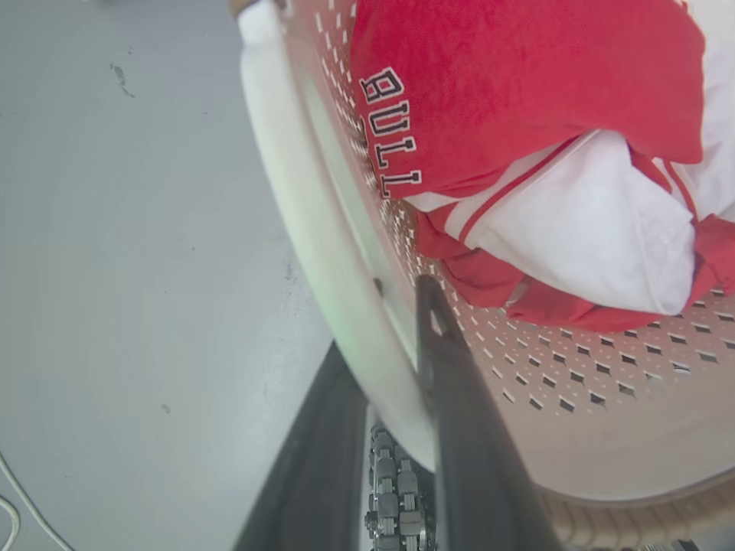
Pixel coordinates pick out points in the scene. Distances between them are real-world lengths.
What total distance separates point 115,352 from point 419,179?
517 mm

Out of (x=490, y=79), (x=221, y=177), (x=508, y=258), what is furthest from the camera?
(x=221, y=177)

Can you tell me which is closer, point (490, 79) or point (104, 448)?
point (490, 79)

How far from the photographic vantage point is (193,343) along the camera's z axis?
51.3cm

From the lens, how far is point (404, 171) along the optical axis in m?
0.166

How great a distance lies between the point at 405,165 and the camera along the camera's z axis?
0.541 ft

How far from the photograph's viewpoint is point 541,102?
0.132 metres

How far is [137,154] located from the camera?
46.5 cm

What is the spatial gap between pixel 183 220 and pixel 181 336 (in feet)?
0.492

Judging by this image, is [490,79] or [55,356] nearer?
[490,79]

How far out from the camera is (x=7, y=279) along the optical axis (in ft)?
1.635

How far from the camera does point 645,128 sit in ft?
0.442

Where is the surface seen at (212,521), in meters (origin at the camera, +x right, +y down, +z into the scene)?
(-0.215, 0.343, 0.545)

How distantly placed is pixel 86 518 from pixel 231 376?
0.304 metres

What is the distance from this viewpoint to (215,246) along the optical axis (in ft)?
1.598

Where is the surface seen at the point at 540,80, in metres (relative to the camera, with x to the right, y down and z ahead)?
(0.065, -0.073, 0.131)

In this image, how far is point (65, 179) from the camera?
0.472 metres

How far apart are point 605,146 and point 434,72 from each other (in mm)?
75

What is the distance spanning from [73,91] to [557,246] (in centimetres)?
55.3

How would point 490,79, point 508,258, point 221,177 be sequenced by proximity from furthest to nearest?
point 221,177 > point 508,258 > point 490,79

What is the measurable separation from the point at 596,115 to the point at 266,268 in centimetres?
42.3

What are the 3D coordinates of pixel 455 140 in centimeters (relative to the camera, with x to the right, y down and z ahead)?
(3.6, -5.5, 14.9)
